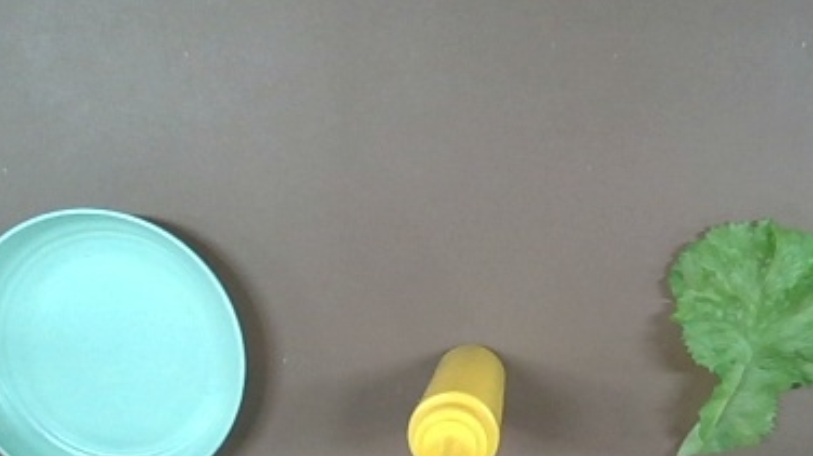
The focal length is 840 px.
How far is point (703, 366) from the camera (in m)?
0.568
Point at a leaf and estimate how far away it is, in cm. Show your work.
Position in the image: (764, 314)
Opposite edges: (757, 221), (767, 433)
Span in the image = √((767 - 757)² + (433 - 221)²) = 212 px
Physical span ≈ 14.3 cm
Depth = focal length · physical span / span in the image = 840 · 14.3 / 212 = 56.7 cm
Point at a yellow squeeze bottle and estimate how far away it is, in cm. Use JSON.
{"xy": [457, 418], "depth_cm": 42.6}
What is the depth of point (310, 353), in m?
0.576
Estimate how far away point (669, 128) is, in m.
0.542
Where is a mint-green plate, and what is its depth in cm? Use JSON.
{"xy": [96, 336], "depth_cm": 57.2}
